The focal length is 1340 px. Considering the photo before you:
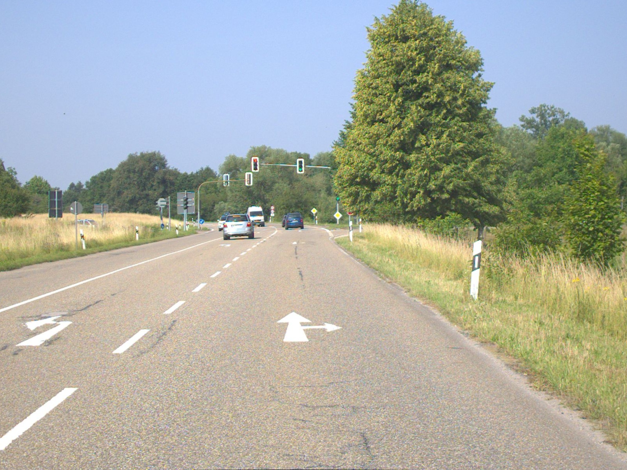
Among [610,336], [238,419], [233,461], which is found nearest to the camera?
[233,461]

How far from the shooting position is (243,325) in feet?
58.9

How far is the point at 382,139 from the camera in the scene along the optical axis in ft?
252

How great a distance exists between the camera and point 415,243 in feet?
155

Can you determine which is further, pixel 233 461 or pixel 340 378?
pixel 340 378

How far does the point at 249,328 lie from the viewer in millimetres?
17596

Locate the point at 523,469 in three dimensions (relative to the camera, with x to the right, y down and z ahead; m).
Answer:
(1.24, 1.37, 7.96)

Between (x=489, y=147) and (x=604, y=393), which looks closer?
(x=604, y=393)

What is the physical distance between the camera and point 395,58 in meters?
77.8

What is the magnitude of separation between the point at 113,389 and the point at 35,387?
0.74m

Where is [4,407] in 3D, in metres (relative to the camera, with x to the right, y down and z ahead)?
(-2.40, 1.33, 10.39)

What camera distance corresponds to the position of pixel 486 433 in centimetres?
921

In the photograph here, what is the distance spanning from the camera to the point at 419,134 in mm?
75689

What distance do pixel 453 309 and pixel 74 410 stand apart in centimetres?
995

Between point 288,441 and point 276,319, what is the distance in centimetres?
1013

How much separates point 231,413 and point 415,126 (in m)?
65.7

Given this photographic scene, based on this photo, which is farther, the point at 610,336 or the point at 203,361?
the point at 610,336

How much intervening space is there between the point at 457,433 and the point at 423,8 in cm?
7104

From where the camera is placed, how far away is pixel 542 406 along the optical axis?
10.6 meters

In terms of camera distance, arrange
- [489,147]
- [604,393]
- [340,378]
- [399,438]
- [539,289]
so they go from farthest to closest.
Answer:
[489,147] → [539,289] → [340,378] → [604,393] → [399,438]

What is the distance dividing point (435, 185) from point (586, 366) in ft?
206

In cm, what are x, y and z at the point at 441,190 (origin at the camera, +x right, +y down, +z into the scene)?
(717, -248, 7515)

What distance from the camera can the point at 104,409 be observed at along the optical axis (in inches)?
403
